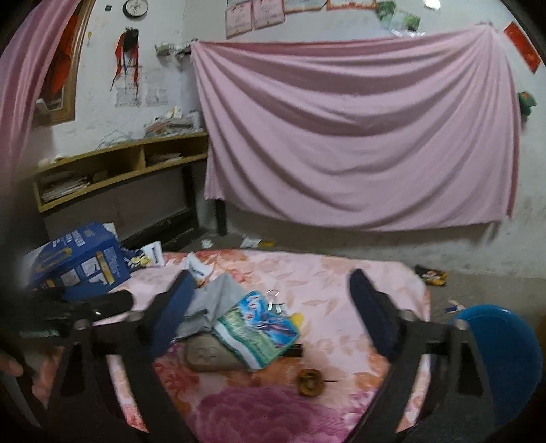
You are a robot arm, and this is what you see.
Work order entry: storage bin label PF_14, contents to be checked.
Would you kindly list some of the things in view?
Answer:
Pink cloth, shelf, blue box, floral tablecloth, folded cloths, blue round object, dark gripper fingers.
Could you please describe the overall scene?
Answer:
A table with a floral covering holds a pile of cloths and assorted small items, with dark gripper parts in the foreground. Behind it, a large pink cloth hangs on a pale wall beside a wooden shelf. A blue box sits on the left and a round blue object is at the lower right.
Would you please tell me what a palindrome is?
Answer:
A palindrome is a word or phrase that reads the same forwards and backwards.
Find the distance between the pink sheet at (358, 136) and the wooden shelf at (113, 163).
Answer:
121.9 cm
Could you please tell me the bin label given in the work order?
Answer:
PF_14
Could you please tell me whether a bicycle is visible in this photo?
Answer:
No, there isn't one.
